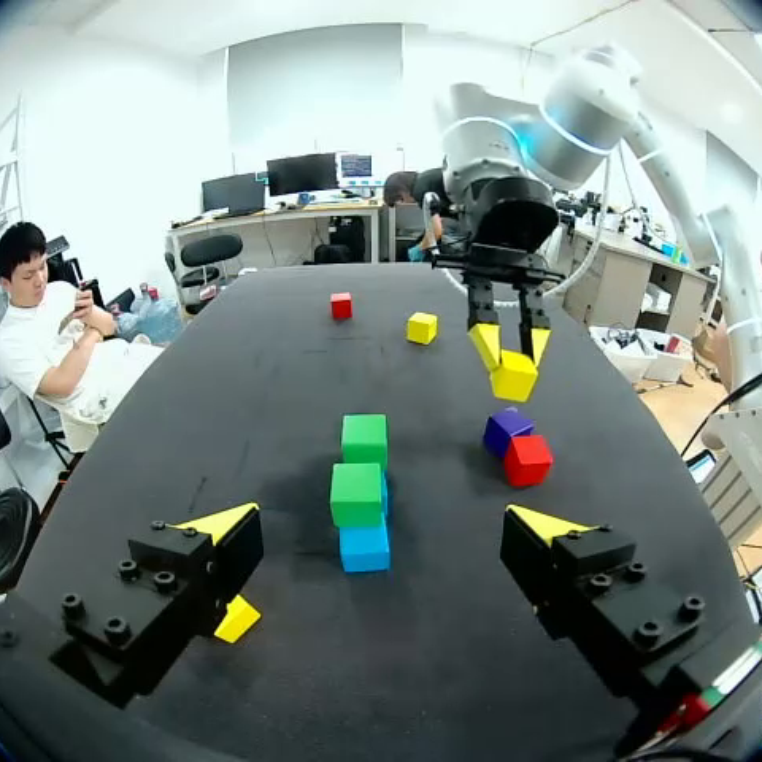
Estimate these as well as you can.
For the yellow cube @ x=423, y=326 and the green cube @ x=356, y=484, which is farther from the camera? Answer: the yellow cube
